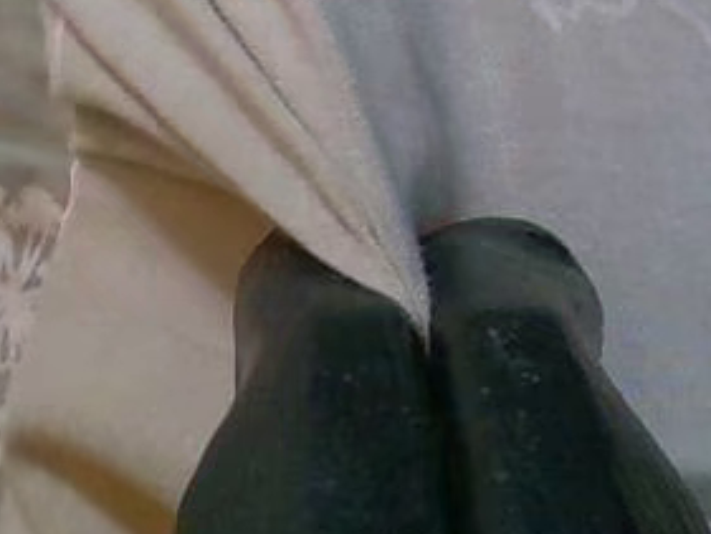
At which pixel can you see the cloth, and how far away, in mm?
(272,29), 85 mm

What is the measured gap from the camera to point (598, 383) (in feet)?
0.226

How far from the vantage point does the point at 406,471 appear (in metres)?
0.062

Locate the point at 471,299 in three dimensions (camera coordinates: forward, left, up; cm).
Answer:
(7.4, -0.8, -0.2)

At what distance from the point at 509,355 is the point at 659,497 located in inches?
0.50

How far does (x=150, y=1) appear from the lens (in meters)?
0.099

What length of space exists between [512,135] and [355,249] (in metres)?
0.044

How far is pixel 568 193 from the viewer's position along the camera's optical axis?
0.115 m

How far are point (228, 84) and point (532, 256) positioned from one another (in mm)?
30

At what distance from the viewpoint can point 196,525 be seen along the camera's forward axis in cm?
6.4

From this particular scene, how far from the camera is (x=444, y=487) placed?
0.063 metres

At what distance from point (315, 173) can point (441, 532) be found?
0.031 meters

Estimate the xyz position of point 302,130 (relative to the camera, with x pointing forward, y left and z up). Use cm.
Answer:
(8.2, 0.4, 1.1)

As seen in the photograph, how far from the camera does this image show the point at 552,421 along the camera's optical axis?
64mm

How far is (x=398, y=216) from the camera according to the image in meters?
0.079
